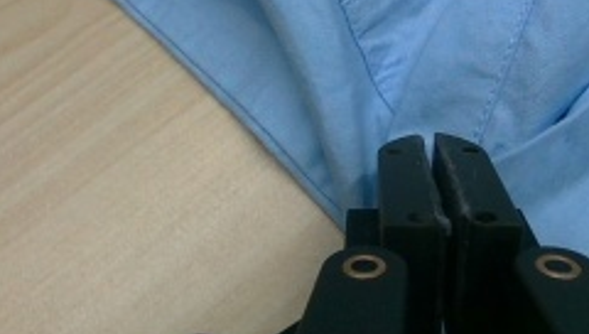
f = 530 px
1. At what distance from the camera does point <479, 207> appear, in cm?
7.6 cm
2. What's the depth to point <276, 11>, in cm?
12.4 cm
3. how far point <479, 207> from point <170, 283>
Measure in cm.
7.3 cm
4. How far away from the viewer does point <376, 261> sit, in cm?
7.4 cm
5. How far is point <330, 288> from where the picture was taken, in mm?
67 mm
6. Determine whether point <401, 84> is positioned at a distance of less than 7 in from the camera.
yes
